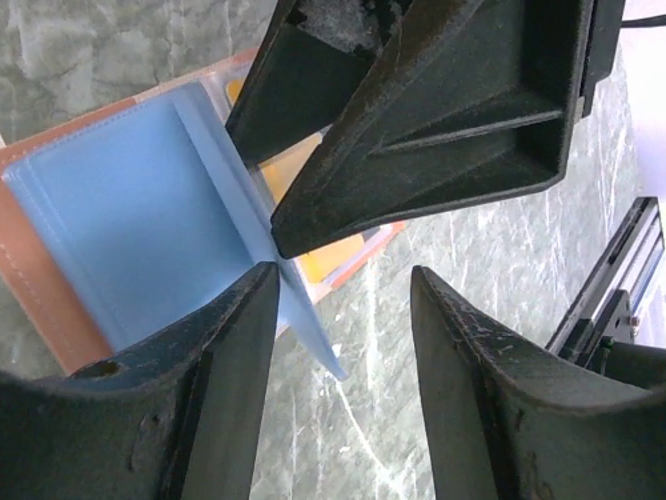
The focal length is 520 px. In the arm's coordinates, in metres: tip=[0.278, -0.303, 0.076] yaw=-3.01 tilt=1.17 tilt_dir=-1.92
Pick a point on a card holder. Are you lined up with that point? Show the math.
Card holder: at (141, 202)
Spot straight below the gripper: (223, 272)
Error right in the image ≈ -0.037 m
Error up in the image ≈ 0.022 m
Image right, in the arm's axes = (cos(yaw), sin(yaw)) = (cos(-3.01), sin(-3.01)) = (-0.991, -0.131)
Image up, in the arm's axes = (-sin(yaw), cos(yaw)) = (0.131, -0.991)
Move = error right × image right + error up × image up = -0.037 × (-0.991, -0.131) + 0.022 × (0.131, -0.991) = (0.040, -0.017) m
Target = tip + move = (0.278, -0.303) + (0.040, -0.017) = (0.318, -0.320) m
Distance to move = √(0.040² + (-0.017)²) = 0.043 m
Lined up (within 0.02 m)? 0.043 ≥ 0.02, so no
